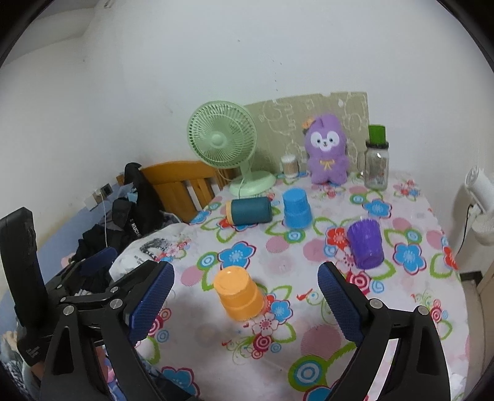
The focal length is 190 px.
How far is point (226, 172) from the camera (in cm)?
78.6
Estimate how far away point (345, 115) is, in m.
0.510
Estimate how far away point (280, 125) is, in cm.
62.4
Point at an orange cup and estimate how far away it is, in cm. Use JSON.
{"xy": [239, 295], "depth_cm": 24.2}
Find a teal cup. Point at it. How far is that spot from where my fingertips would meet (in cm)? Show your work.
Where the fingertips would meet: at (247, 263), depth ≈ 12.9 cm
Teal cup: at (249, 210), depth ≈ 47.4 cm
Ahead = object depth - fingertip depth = 47.4 - 12.9 = 34.5 cm
Right of the fingertips ≈ 0.7 cm
Down from the fingertips ≈ -3.7 cm
Straight-line distance = √(ahead² + right² + down²) = √(34.5² + 0.7² + (-3.7)²) = 34.7 cm
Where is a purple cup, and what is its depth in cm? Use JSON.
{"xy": [366, 244], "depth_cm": 27.2}
